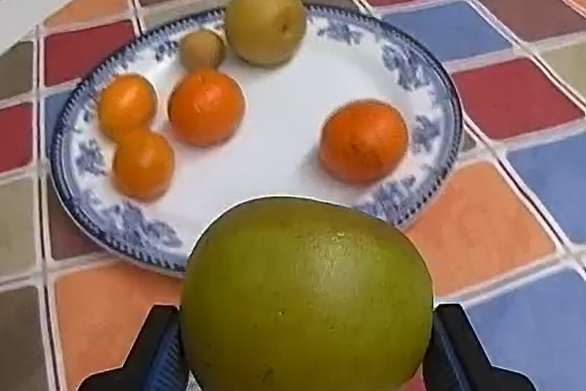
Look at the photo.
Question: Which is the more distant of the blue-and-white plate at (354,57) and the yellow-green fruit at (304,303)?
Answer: the blue-and-white plate

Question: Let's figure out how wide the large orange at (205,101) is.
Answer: 3.9 centimeters

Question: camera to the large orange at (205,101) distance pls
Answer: 30.4 centimeters

